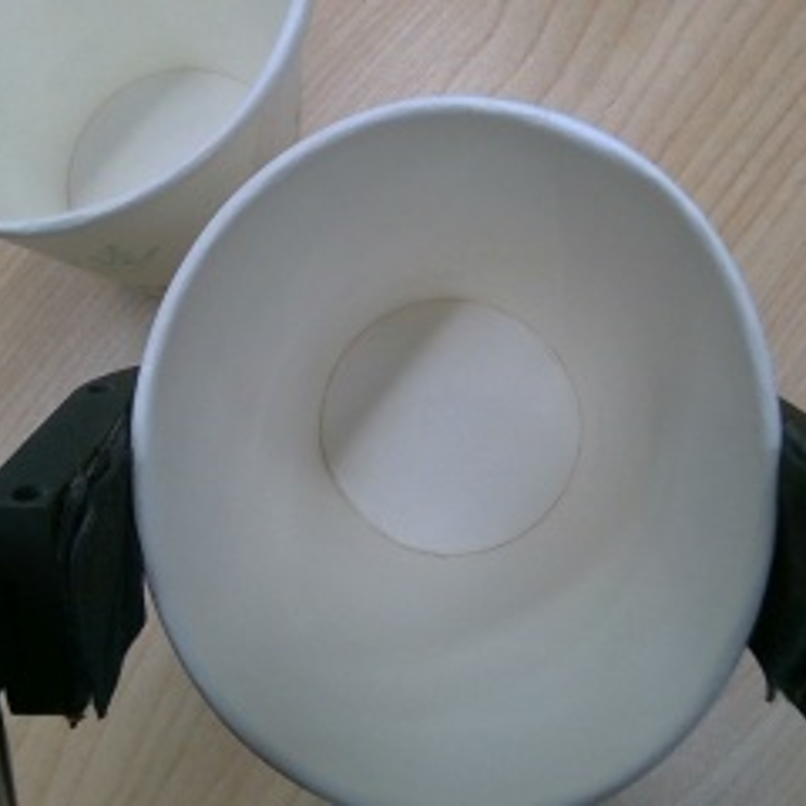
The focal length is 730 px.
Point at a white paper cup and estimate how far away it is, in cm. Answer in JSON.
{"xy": [451, 455], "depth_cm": 14.2}
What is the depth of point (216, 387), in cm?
9.6
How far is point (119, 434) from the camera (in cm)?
8.3
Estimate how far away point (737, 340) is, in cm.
7.9
